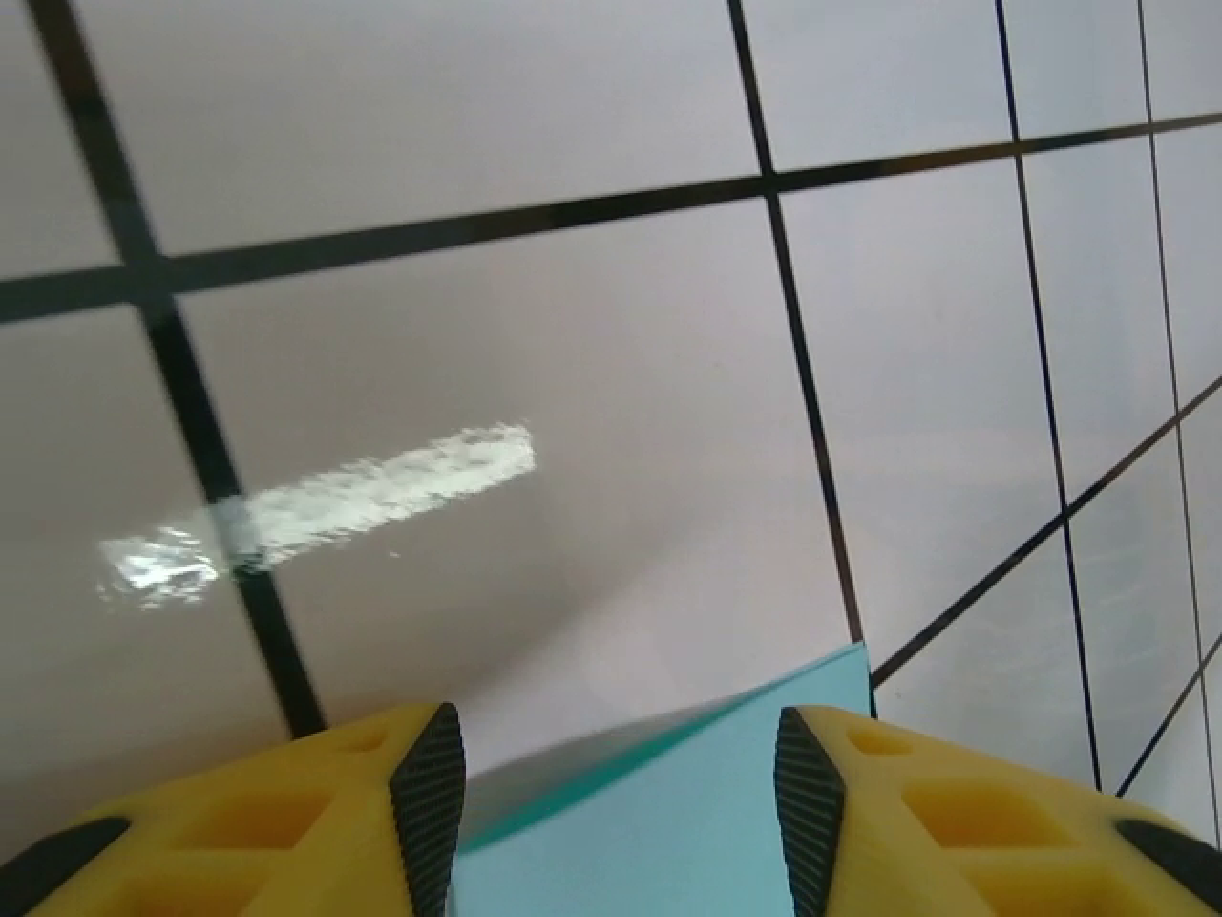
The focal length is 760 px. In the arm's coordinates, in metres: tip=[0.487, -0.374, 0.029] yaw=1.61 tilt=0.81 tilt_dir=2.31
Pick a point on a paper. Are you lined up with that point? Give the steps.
Paper: pixel (669, 831)
Going straight down, the gripper lands at: (545, 708)
Gap right in the picture ≈ 0.024 m
Gap up in the picture ≈ -0.024 m
Picture right, in the arm's axes = (cos(yaw), sin(yaw)) = (cos(1.61), sin(1.61)) = (-0.039, 0.999)
Picture up, in the arm's axes = (-sin(yaw), cos(yaw)) = (-0.999, -0.039)
Move = gap right · picture right + gap up · picture up = 0.024 · (-0.039, 0.999) + (-0.024) · (-0.999, -0.039) = (0.023, 0.025) m
Goal = tip + move = (0.487, -0.374) + (0.023, 0.025) = (0.510, -0.349) m
Distance to move = √(0.023² + 0.025²) = 0.034 m
Lined up (within 0.02 m)? 0.034 ≥ 0.02, so no
